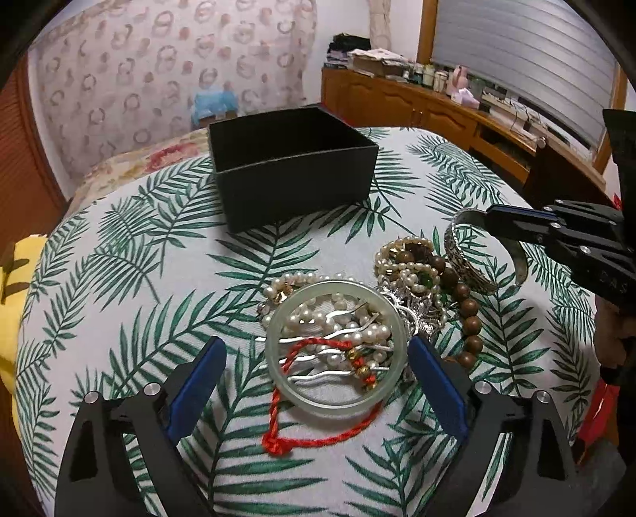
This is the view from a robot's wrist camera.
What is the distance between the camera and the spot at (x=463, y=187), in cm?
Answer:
25.5 cm
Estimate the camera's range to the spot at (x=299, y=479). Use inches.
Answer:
3.5 in
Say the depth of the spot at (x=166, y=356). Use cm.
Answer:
12.2 cm
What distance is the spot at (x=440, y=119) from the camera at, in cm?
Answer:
105.3 cm
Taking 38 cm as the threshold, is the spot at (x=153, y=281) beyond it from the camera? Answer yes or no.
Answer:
no
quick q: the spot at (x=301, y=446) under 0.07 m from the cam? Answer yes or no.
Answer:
no
